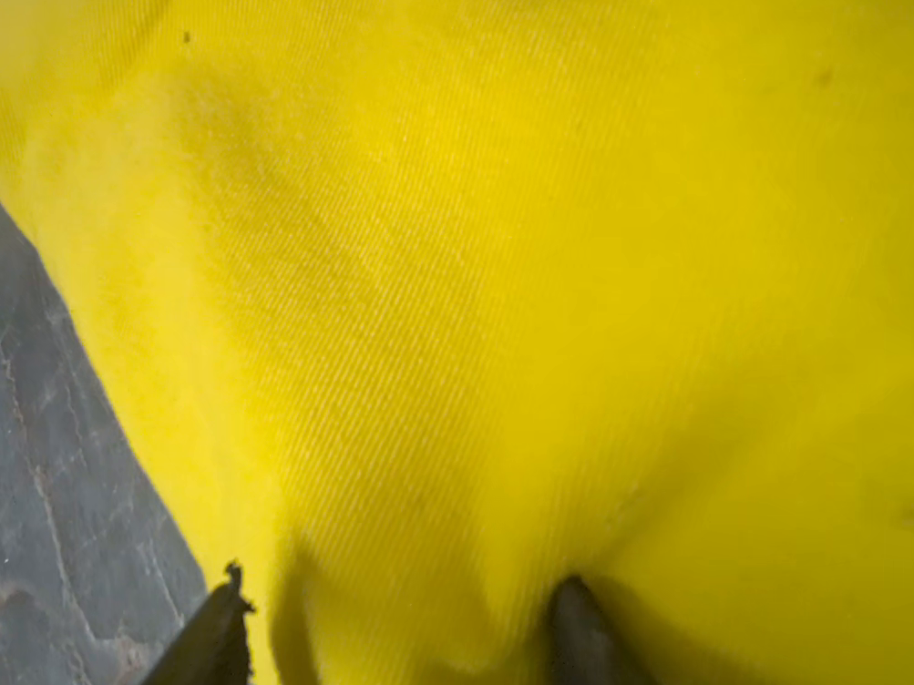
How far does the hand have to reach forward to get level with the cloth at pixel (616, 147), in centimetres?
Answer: Roughly 3.0 cm.
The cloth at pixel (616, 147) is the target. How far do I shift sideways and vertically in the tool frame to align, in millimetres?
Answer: Go 34 mm right and 63 mm up.
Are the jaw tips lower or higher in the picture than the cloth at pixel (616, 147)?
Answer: In the picture, the jaw tips appear lower than the cloth at pixel (616, 147).
